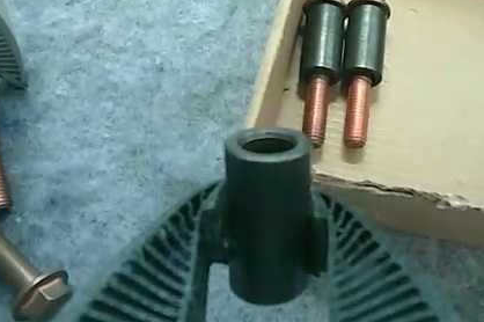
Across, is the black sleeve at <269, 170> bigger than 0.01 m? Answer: yes
